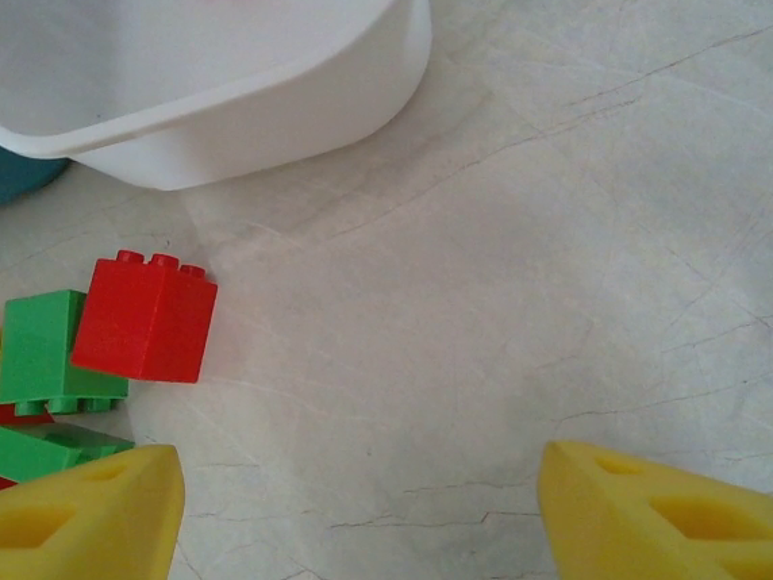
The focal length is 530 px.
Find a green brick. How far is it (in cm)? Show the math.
Position in the image: (37, 380)
Opposite edges: (58, 291), (63, 412)
Size in the image = sqrt((63 - 58)^2 + (412 - 291)^2) = 121 px
Real size: about 4.3 cm
Depth = focal length * real size / size in the image = 530 * 4.3 / 121 = 18.8 cm
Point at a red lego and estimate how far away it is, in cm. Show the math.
Position in the image: (147, 312)
Opposite edges: (132, 377), (159, 254)
Size in the image = sqrt((159 - 132)^2 + (377 - 254)^2) = 126 px
Real size: about 4.2 cm
Depth = focal length * real size / size in the image = 530 * 4.2 / 126 = 17.7 cm
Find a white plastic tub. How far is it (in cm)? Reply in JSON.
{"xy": [108, 58], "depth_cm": 23.7}
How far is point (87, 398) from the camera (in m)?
0.20
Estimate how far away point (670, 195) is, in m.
0.16
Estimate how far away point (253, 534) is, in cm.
17.8
